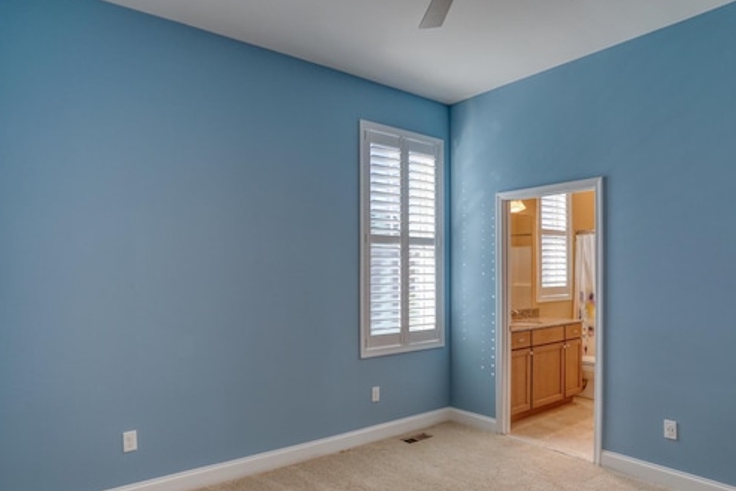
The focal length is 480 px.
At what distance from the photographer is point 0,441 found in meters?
2.49

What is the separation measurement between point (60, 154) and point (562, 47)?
340cm

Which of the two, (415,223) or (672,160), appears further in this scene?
(415,223)

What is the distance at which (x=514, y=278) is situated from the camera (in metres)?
5.42

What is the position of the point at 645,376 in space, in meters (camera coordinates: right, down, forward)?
(1.93, 0.92, 3.34)

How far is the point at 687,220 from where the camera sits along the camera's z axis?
10.4 feet

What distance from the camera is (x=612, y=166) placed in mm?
3578

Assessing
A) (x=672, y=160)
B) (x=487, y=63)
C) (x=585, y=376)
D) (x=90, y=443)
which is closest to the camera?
(x=90, y=443)

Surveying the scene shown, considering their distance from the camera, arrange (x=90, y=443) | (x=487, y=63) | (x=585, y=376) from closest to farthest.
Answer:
(x=90, y=443)
(x=487, y=63)
(x=585, y=376)

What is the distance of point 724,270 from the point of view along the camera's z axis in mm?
2987

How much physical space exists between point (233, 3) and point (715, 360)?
3.69 meters

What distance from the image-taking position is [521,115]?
4190 mm

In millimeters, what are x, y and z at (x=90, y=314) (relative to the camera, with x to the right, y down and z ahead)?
(-1631, 406, 2800)

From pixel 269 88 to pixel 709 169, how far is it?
299cm

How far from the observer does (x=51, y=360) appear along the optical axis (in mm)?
2663

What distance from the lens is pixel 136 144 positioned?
9.88 ft

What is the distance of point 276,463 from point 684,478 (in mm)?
2751

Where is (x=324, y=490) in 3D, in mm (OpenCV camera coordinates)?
(-286, 1617, 3095)

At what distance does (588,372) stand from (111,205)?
202 inches

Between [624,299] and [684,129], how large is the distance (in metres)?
1.19

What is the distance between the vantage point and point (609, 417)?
3.50 meters

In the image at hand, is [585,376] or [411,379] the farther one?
[585,376]
